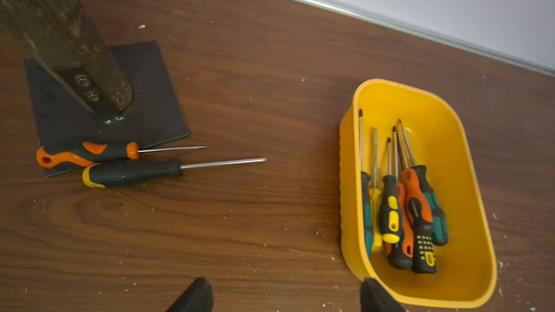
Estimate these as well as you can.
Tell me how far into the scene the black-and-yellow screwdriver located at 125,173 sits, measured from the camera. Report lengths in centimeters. about 22.8 cm
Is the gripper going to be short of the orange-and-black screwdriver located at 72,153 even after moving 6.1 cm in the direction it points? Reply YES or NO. YES
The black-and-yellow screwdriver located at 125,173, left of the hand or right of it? left
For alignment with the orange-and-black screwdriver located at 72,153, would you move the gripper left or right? left
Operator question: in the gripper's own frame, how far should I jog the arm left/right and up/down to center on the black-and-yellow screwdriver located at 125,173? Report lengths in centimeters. 16.2 cm to the left, then 3.1 cm down
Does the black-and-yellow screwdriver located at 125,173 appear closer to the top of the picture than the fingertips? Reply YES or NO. YES
